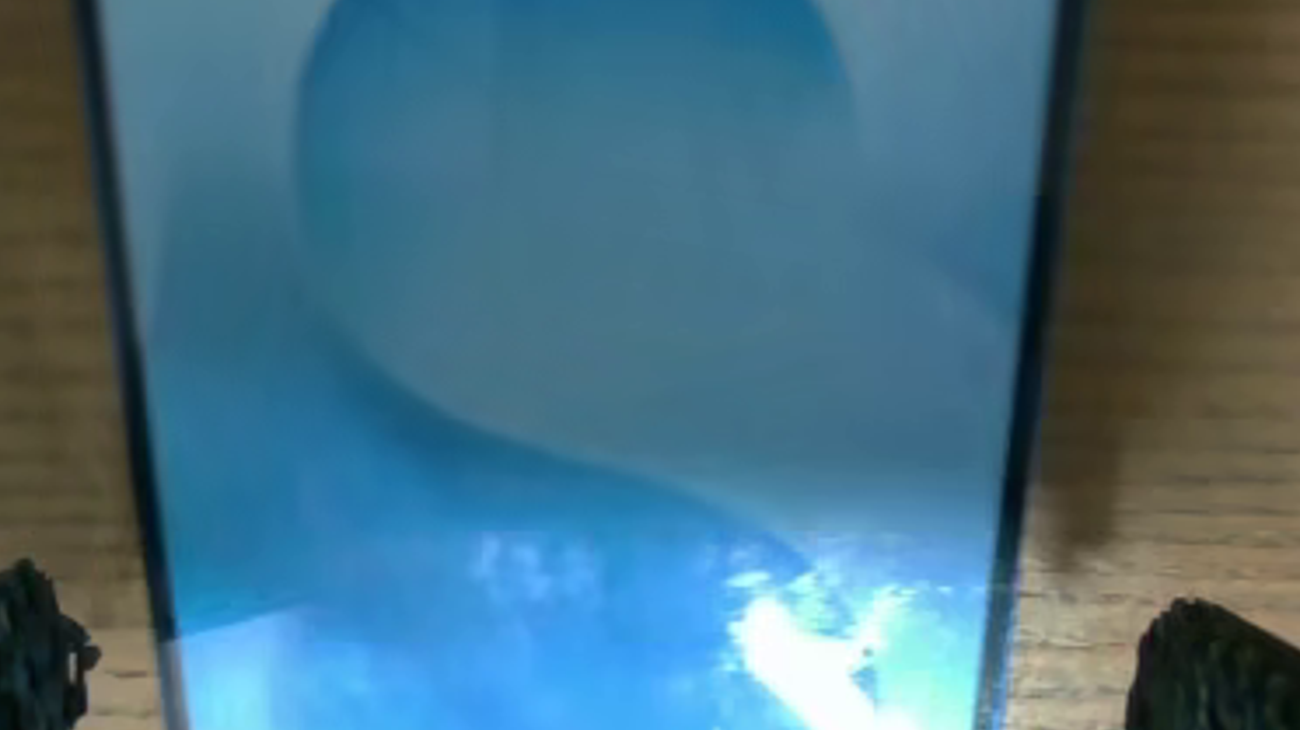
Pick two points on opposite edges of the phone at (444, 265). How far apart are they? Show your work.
Actual span ≈ 8.0 cm
Edge pixels: (113, 265), (1050, 265)
Span in pixels = 1050 − 113 = 937 px
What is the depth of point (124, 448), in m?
0.105
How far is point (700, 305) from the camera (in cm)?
9.5
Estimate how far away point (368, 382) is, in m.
0.096
